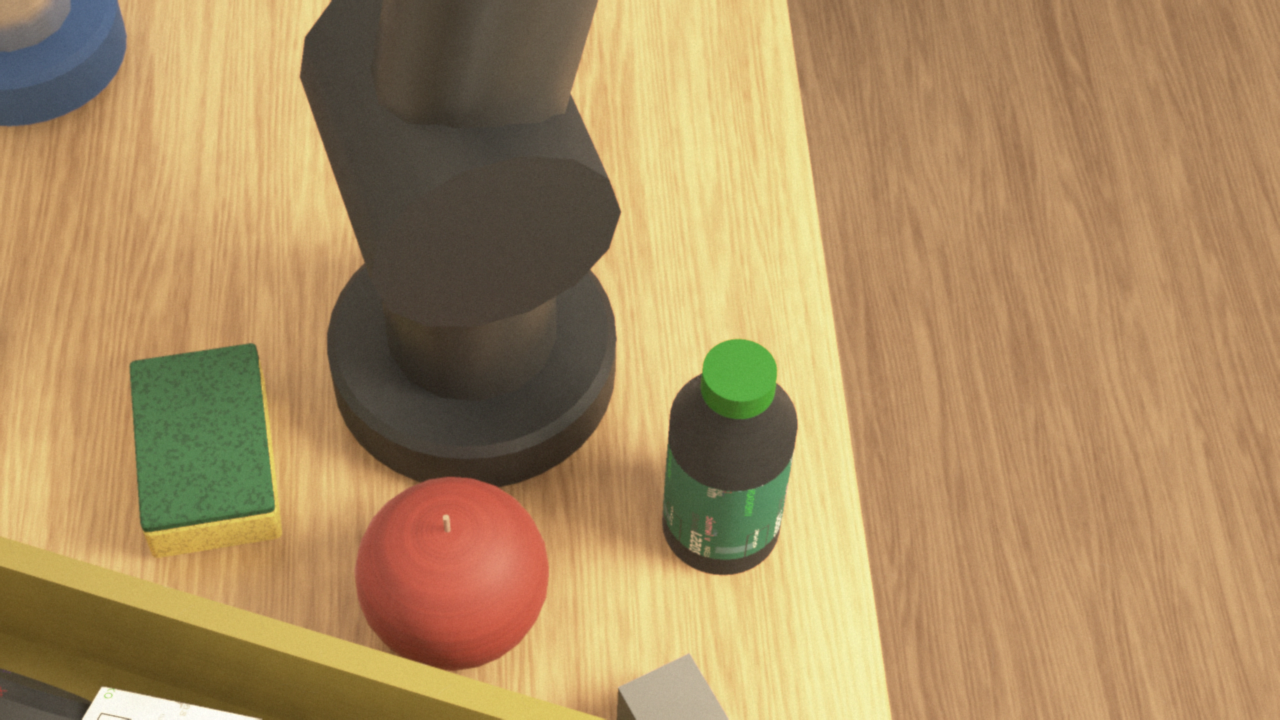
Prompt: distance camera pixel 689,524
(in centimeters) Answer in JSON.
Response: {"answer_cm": 83.3}

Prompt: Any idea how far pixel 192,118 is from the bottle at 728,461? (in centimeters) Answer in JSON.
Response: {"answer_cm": 37.8}

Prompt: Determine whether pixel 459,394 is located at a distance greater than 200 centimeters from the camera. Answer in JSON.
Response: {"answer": false}

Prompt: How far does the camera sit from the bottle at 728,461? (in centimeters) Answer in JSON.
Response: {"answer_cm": 78.6}

